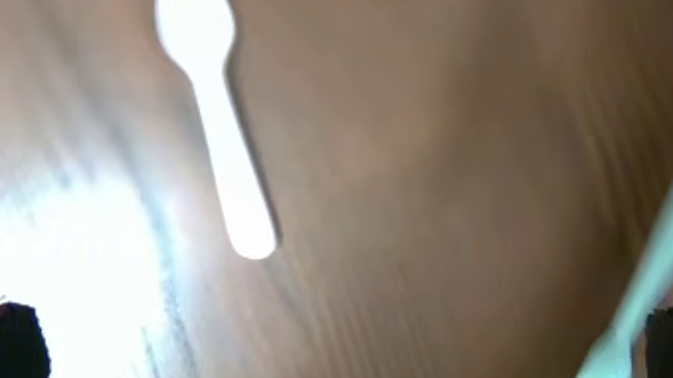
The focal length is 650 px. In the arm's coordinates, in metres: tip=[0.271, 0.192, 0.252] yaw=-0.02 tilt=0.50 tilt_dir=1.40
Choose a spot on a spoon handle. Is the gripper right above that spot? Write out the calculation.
Spoon handle: pixel (244, 208)
Spot straight below the gripper: (292, 191)
Gap right in the picture ≈ -0.026 m
Gap up in the picture ≈ -0.010 m
Picture right, in the arm's axes = (cos(yaw), sin(yaw)) = (cos(-0.02), sin(-0.02)) = (1.000, -0.020)
Picture up, in the arm's axes = (-sin(yaw), cos(yaw)) = (0.020, 1.000)
Move = gap right × picture right + gap up × picture up = -0.026 × (1.000, -0.020) + (-0.010) × (0.020, 1.000) = (-0.026, -0.009) m
New position = tip + move = (0.271, 0.192) + (-0.026, -0.009) = (0.245, 0.183) m
Length of the move = √((-0.026)² + (-0.009)²) = 0.028 m
Lined up (within 0.02 m)? 0.028 ≥ 0.02, so no
